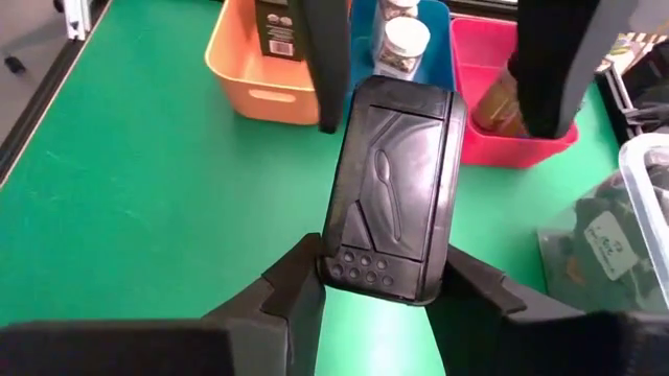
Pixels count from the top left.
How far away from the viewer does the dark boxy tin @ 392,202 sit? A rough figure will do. approximately 3 inches
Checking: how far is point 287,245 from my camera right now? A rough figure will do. approximately 14 inches
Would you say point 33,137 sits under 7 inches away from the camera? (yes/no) no
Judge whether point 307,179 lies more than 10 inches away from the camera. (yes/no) yes
